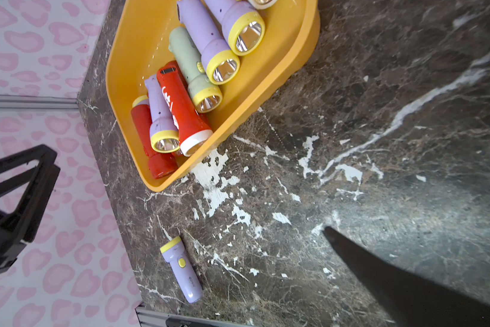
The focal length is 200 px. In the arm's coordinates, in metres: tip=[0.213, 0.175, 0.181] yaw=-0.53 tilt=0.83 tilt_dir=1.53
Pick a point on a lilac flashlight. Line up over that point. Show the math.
Lilac flashlight: at (164, 141)
Spot straight below the gripper: (297, 235)
Error right in the picture: about -0.178 m
Error up in the picture: about 0.124 m
Picture right, in the arm's axes = (cos(yaw), sin(yaw)) = (cos(-0.53), sin(-0.53)) = (0.863, -0.506)
Picture up, in the arm's axes = (-sin(yaw), cos(yaw)) = (0.506, 0.863)
Move = error right * picture right + error up * picture up = -0.178 * (0.863, -0.506) + 0.124 * (0.506, 0.863) = (-0.091, 0.197) m
New position = tip + move = (0.213, 0.175) + (-0.091, 0.197) = (0.122, 0.372) m
Distance to move = sqrt((-0.091)^2 + 0.197^2) = 0.217 m
Lined up before moving (within 0.02 m)? 0.217 >= 0.02, so no
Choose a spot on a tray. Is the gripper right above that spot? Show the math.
Tray: at (141, 53)
Spot straight below the gripper: (297, 235)
Error right in the picture: about -0.243 m
Error up in the picture: about 0.289 m
Picture right, in the arm's axes = (cos(yaw), sin(yaw)) = (cos(-0.53), sin(-0.53)) = (0.863, -0.506)
Picture up, in the arm's axes = (-sin(yaw), cos(yaw)) = (0.506, 0.863)
Move = error right * picture right + error up * picture up = -0.243 * (0.863, -0.506) + 0.289 * (0.506, 0.863) = (-0.063, 0.372) m
New position = tip + move = (0.213, 0.175) + (-0.063, 0.372) = (0.150, 0.547) m
Distance to move = sqrt((-0.063)^2 + 0.372^2) = 0.377 m
Lined up (within 0.02 m)? 0.377 >= 0.02, so no
